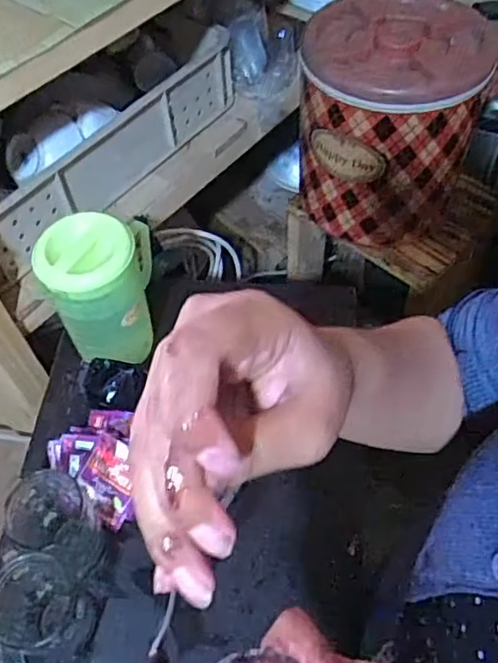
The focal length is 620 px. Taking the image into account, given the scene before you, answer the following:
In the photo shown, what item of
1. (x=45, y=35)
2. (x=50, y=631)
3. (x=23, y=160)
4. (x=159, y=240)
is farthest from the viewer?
(x=159, y=240)

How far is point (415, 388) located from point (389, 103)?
0.57 m

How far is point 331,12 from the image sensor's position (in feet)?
3.01

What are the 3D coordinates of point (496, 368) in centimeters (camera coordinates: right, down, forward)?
(14.9, 2.2, 37.9)

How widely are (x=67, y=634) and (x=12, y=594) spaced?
70mm

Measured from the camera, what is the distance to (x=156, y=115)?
39.32 inches

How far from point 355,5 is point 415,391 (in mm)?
761

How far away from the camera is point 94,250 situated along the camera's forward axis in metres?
0.67

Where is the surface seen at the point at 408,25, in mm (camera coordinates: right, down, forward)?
(234, -447, 886)

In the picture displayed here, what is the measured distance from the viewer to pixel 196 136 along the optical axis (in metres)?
1.10

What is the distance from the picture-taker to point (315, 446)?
22.2 cm

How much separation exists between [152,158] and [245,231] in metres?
0.64

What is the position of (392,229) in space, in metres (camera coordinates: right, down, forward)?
(0.235, -0.167, 1.014)

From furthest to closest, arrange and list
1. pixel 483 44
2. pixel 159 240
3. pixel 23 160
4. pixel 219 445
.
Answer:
pixel 159 240 → pixel 23 160 → pixel 483 44 → pixel 219 445

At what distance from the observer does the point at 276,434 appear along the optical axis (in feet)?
0.70

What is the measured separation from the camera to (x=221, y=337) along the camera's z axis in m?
0.19

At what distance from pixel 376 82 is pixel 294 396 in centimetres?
72.6

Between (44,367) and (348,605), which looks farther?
(44,367)

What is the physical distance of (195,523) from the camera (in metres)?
0.19

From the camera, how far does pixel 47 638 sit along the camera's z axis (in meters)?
0.64

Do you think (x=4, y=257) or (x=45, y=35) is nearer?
(x=45, y=35)

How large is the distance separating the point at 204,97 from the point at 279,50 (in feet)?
0.62

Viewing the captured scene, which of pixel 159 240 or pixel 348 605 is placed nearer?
pixel 348 605
